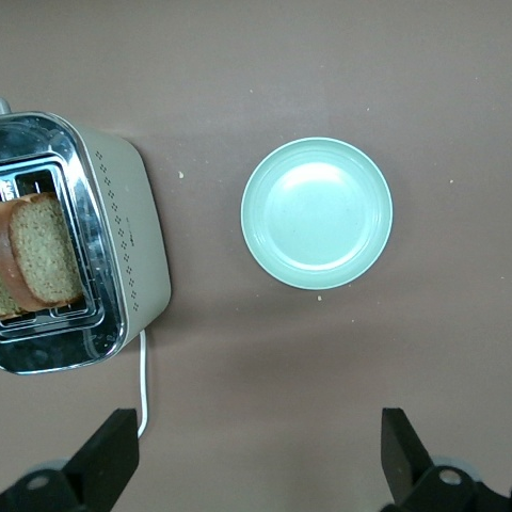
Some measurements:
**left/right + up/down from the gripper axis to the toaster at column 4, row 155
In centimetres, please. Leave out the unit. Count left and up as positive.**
24.7, 13.9

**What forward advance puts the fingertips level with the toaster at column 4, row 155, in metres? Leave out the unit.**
0.221

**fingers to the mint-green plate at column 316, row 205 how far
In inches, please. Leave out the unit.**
16.4

